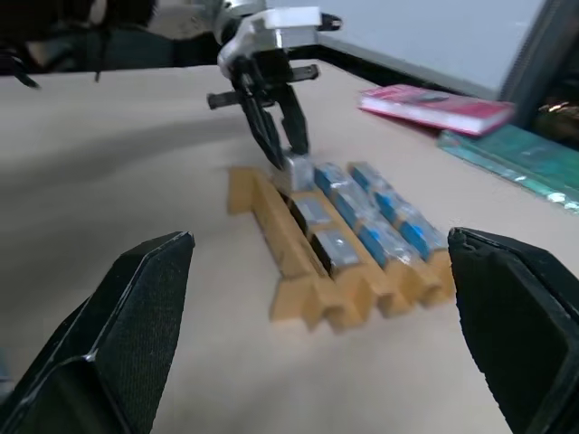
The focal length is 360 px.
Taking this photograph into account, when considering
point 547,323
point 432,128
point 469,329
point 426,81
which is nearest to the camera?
point 547,323

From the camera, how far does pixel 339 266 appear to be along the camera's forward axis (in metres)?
0.26

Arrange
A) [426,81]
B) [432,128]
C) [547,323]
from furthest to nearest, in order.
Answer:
[426,81], [432,128], [547,323]

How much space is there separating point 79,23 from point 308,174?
0.23m

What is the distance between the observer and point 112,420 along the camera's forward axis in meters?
0.06

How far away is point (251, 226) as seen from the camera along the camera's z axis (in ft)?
1.15

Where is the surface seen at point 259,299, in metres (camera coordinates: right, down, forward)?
(-0.019, 0.065, 0.281)

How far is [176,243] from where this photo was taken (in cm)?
9.0

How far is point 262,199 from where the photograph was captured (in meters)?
0.33

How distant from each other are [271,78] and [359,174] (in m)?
0.13

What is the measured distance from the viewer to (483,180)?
521 mm

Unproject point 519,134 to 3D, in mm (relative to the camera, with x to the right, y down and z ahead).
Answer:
(407, -141, 610)

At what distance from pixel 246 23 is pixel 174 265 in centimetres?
26.3

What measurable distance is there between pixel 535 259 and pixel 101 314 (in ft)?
0.28

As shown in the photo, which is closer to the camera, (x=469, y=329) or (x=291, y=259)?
(x=469, y=329)

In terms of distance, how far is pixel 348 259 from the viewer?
0.872 feet

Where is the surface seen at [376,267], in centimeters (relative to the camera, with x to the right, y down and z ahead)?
(7.3, 4.0, 27.9)

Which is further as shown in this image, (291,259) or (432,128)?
(432,128)

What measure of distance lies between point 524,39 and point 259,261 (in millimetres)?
807

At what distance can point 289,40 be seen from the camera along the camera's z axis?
279mm

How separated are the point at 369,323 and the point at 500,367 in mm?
215

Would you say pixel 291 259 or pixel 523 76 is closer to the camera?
pixel 291 259

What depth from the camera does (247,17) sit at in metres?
0.29
